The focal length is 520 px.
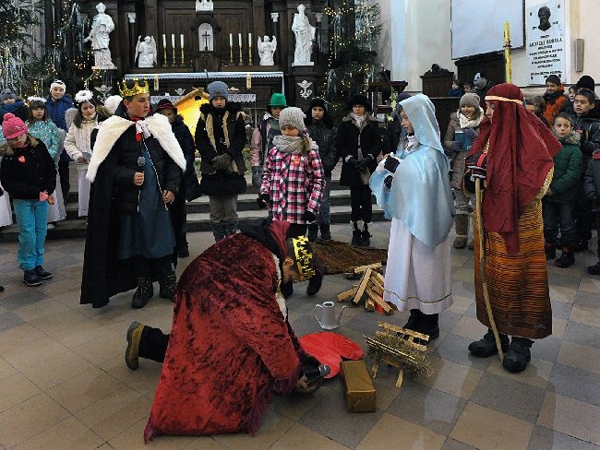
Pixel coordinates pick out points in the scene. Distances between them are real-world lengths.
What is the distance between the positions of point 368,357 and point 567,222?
327cm

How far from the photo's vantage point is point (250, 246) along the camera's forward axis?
8.29ft

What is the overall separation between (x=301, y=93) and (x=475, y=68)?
4361mm

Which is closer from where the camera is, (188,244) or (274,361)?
(274,361)

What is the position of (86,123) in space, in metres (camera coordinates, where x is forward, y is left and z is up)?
(6.53, 2.70, 1.29)

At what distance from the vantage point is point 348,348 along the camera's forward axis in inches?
140

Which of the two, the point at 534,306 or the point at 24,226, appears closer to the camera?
the point at 534,306

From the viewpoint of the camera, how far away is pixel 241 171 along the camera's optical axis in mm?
5535

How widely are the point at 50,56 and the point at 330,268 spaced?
10.7 m

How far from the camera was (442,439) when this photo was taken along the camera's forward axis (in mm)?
2646

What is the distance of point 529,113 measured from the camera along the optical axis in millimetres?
3174

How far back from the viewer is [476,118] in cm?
553

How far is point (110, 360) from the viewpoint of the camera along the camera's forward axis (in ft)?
11.9

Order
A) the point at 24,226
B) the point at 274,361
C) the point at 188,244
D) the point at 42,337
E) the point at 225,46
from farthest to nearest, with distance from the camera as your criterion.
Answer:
1. the point at 225,46
2. the point at 188,244
3. the point at 24,226
4. the point at 42,337
5. the point at 274,361

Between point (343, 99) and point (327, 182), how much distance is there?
7210 mm

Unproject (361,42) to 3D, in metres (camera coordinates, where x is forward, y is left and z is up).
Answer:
(14.28, -1.70, 5.04)

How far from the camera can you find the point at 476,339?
3.86 metres

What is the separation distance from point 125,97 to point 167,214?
1052mm

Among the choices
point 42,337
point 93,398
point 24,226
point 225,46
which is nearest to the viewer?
point 93,398

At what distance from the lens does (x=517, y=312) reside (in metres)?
3.27

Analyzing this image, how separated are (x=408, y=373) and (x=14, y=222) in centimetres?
638

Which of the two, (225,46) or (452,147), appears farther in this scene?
(225,46)

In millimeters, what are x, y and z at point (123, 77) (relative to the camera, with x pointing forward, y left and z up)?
(13227, 4528, 3772)
